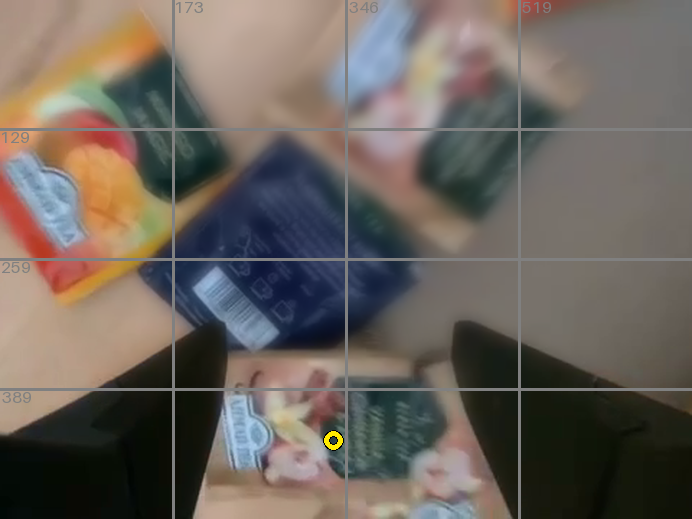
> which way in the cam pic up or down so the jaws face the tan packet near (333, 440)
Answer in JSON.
{"answer": "down"}
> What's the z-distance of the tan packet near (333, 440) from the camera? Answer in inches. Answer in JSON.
{"answer_in": 6}
